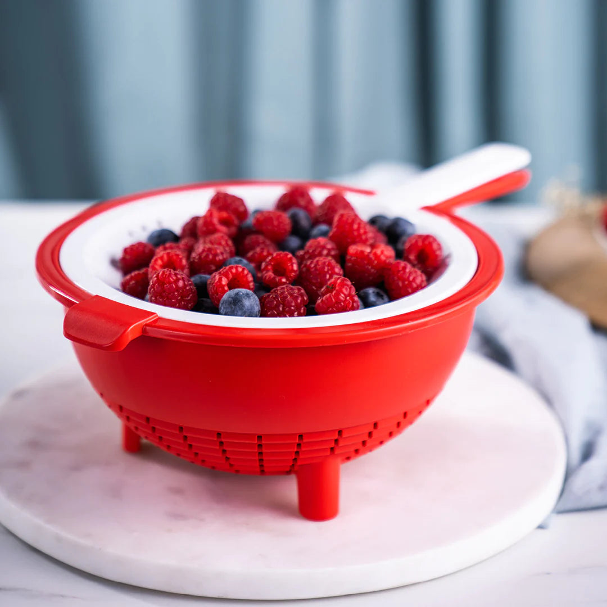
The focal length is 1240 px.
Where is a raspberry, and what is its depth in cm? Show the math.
Pixel: (367, 264)
Endpoints: (348, 277), (392, 248)
Size in the image = √((392 − 348)² + (277 − 248)²) = 53 px
Real size ≈ 2.4 cm
Depth = focal length × real size ÷ size in the image = 1240 × 2.4 ÷ 53 = 56.2 cm
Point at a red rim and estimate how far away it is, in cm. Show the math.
Pixel: (276, 336)
Endpoints: (39, 275), (484, 297)
Size in the image = √((484 − 39)² + (297 − 275)²) = 446 px
Real size ≈ 17.9 cm
Depth = focal length × real size ÷ size in the image = 1240 × 17.9 ÷ 446 = 49.8 cm
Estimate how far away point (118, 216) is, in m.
0.608
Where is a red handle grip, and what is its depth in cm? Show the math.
Pixel: (104, 323)
Endpoints: (63, 324), (157, 318)
Size in the image = √((157 − 63)² + (324 − 318)²) = 94 px
Real size ≈ 3.7 cm
Depth = focal length × real size ÷ size in the image = 1240 × 3.7 ÷ 94 = 48.8 cm
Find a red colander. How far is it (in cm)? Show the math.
Pixel: (277, 358)
Endpoints: (84, 366), (495, 286)
Size in the image = √((495 − 84)² + (366 − 286)²) = 419 px
Real size ≈ 17.5 cm
Depth = focal length × real size ÷ size in the image = 1240 × 17.5 ÷ 419 = 51.8 cm
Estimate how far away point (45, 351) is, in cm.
74.2
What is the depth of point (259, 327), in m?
0.485
